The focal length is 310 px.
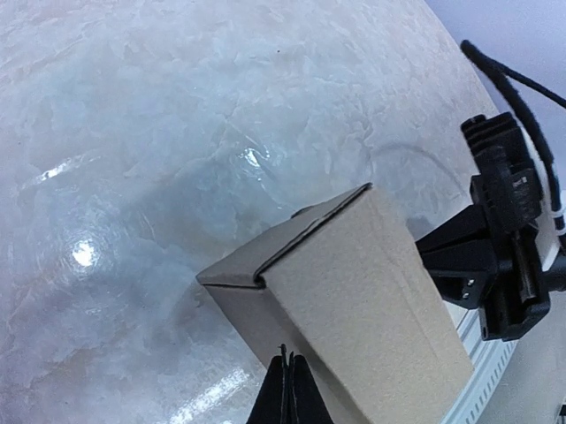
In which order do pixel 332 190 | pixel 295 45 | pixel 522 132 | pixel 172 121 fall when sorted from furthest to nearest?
1. pixel 295 45
2. pixel 332 190
3. pixel 172 121
4. pixel 522 132

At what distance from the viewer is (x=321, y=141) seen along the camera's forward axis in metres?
0.243

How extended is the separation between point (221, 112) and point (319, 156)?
0.082 meters

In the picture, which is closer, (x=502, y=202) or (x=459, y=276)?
(x=502, y=202)

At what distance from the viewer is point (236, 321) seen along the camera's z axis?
0.535ft

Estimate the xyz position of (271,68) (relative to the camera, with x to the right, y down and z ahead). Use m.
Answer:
(-0.010, -0.119, 0.240)

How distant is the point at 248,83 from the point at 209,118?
0.047m

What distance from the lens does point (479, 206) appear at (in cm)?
16.0

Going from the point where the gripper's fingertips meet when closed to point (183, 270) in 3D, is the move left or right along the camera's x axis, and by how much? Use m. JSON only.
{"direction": "left", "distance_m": 0.060}

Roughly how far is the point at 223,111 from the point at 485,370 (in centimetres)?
38.1

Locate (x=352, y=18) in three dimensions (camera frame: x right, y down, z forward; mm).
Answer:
(81, -228, 314)

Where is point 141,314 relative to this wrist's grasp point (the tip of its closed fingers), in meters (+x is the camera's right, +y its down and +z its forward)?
(-0.082, 0.007, 0.064)

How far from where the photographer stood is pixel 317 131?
24.4 cm

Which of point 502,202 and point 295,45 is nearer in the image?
point 502,202

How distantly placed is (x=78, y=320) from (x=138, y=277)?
0.045m

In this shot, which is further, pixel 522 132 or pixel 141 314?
pixel 141 314

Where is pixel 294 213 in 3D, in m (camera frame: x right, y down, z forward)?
(0.008, 0.001, 0.217)

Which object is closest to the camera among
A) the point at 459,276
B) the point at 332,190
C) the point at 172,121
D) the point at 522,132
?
the point at 522,132

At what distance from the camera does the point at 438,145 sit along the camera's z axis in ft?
1.051

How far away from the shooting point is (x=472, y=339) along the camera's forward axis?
0.275 m

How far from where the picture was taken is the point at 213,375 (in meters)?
0.167

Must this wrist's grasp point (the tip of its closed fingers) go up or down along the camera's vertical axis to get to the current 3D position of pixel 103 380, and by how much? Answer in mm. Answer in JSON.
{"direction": "down", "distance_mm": 44}

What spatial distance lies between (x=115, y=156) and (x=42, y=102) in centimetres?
7.0

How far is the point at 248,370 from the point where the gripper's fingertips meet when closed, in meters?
0.098

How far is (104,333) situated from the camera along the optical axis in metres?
0.146

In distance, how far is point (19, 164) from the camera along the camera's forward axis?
5.57 inches

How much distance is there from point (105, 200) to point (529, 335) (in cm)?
54.1
